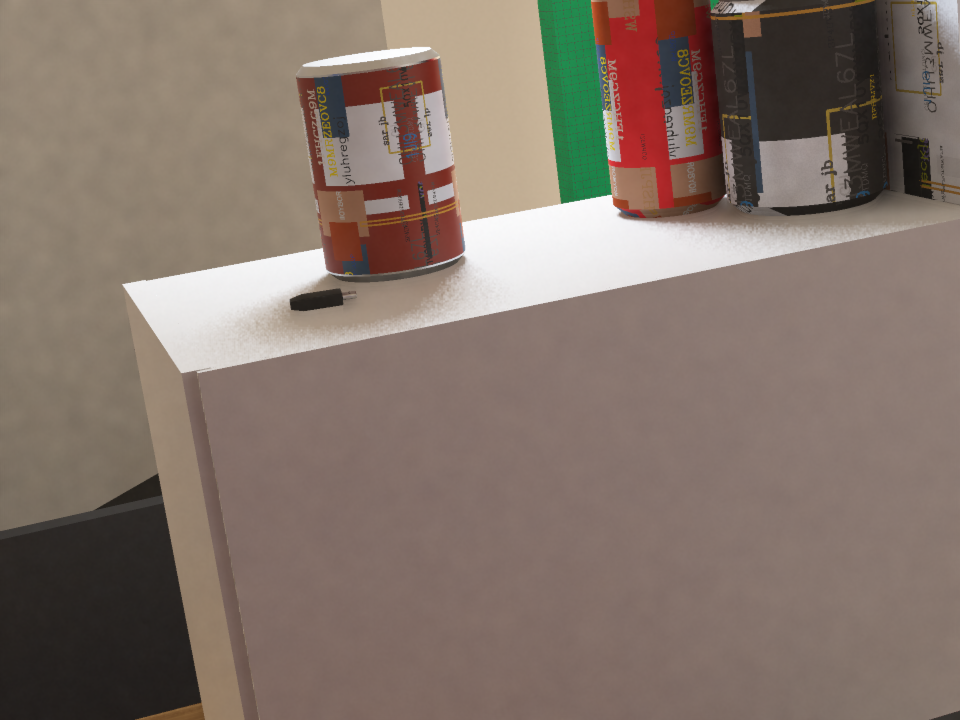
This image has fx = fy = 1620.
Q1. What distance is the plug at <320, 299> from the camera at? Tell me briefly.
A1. Around 30.5 inches.

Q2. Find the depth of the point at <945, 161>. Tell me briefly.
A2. Maybe 32.3 inches.

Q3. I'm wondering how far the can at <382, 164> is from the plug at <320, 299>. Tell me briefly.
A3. Roughly 3.1 inches.

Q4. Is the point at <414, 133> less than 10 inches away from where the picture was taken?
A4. No

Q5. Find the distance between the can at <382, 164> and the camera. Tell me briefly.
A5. That's 31.5 inches.

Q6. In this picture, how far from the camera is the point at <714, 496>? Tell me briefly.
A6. The depth is 30.5 inches.

